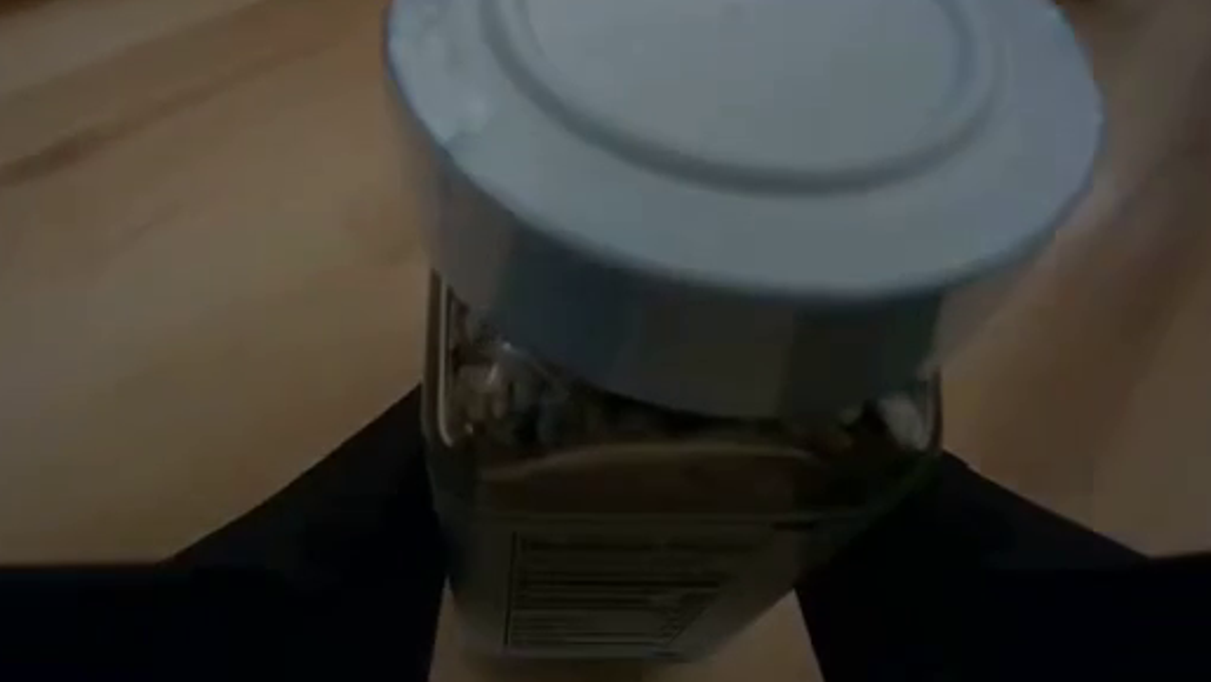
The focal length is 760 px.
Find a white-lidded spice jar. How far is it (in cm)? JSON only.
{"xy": [746, 90], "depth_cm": 4.6}
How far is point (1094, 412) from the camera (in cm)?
18.4
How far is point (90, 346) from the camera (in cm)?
14.2
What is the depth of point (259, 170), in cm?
17.5
